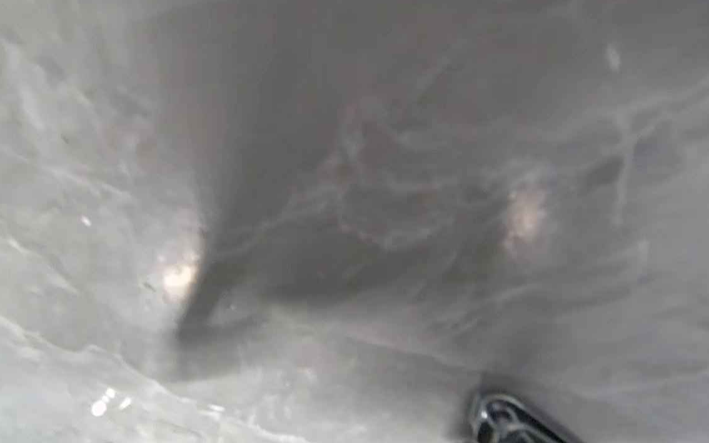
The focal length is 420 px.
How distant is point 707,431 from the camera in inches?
4.47

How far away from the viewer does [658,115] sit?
0.086 metres

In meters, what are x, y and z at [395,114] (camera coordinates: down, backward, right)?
(-0.019, -0.083, 0.007)

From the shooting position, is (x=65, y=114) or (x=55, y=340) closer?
(x=65, y=114)

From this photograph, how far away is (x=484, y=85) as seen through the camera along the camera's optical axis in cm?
8.2

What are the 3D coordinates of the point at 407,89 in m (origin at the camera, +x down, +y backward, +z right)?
(-0.022, -0.081, 0.009)

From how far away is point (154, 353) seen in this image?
102 millimetres

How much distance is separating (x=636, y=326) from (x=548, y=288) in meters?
0.020

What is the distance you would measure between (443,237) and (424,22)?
0.039m

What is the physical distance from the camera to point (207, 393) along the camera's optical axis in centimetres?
10.7

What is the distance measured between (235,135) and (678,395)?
0.110 meters

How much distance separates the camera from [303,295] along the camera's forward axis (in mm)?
97

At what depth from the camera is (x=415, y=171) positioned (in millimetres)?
87

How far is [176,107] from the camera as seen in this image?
7.9 centimetres

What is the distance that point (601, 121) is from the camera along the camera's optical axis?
8.6 centimetres

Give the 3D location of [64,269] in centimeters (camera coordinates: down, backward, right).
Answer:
(1.1, -9.1, -7.1)

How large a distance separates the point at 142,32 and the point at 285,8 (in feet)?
0.090

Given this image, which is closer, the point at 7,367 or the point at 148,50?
the point at 148,50

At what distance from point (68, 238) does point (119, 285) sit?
1.6 centimetres

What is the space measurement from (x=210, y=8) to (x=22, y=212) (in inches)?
2.48

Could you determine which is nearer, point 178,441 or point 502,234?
point 502,234
